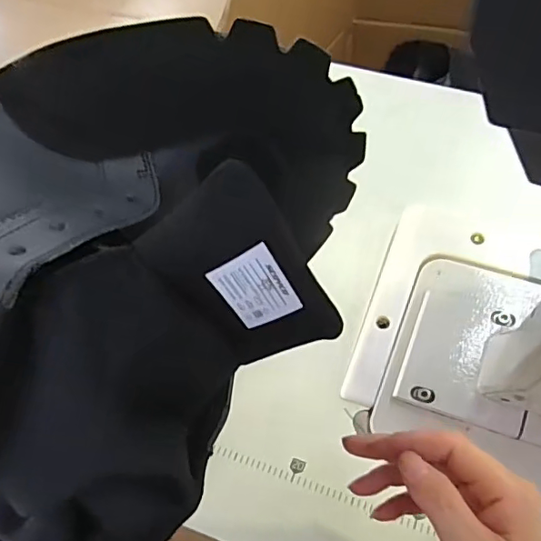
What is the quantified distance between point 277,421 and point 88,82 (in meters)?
0.28

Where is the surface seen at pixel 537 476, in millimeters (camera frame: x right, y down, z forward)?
(205, 158, 376)

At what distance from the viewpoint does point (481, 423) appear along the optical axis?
0.39 meters

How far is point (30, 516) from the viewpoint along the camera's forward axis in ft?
0.65

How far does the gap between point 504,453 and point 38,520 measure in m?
0.34

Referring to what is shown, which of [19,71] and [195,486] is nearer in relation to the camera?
[195,486]

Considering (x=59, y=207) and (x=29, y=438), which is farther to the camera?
(x=59, y=207)

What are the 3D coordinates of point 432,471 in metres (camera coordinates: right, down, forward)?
(0.085, 0.105, 0.261)

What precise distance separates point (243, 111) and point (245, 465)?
260mm

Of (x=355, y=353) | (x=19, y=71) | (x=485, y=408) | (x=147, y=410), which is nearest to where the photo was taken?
(x=147, y=410)

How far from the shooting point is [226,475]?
39.9cm

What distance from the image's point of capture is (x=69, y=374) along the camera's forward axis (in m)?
0.21

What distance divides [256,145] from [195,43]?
54 mm

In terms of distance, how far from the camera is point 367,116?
1.758 ft

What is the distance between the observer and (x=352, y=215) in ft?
1.74

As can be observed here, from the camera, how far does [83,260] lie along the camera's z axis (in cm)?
21.6

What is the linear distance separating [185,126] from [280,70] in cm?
5.6

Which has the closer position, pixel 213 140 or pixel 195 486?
pixel 195 486

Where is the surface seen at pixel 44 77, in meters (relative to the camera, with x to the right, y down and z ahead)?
(-0.106, -0.089, 0.277)

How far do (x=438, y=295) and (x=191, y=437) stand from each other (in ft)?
0.94

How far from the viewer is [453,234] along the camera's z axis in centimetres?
47.8

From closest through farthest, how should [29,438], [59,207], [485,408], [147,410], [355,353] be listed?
[29,438] → [147,410] → [59,207] → [485,408] → [355,353]

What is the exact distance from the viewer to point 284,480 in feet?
1.31
